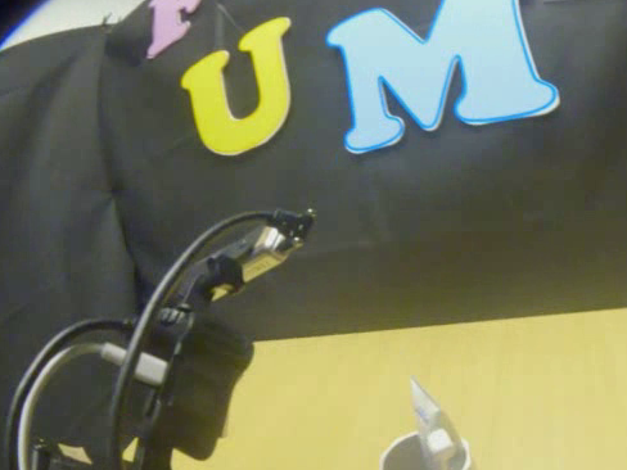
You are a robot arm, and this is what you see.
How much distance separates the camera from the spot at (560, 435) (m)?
0.314 metres.
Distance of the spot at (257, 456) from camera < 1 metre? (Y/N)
Y
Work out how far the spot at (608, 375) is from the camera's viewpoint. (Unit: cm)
Roughly 36.9 centimetres.
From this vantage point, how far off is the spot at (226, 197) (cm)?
Close to 91.1 centimetres.
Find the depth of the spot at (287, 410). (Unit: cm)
Its depth is about 58.8 centimetres.
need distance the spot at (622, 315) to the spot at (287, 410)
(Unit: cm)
roughly 55.1 centimetres
